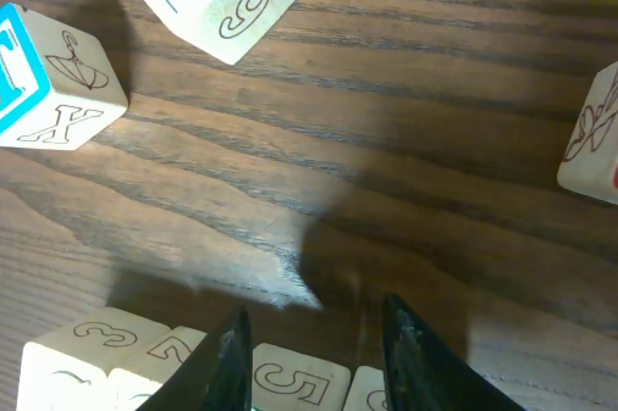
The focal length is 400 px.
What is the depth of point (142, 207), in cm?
13.4
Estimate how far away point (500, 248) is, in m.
0.10
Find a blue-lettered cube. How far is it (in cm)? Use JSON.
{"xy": [42, 92], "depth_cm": 10.6}
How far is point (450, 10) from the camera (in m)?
0.10
